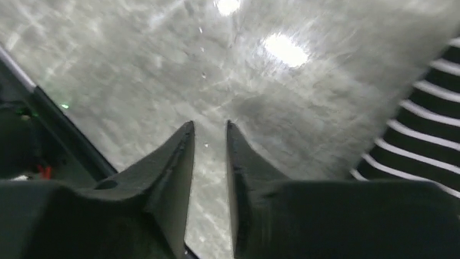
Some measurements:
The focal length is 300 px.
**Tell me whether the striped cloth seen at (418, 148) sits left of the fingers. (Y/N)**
N

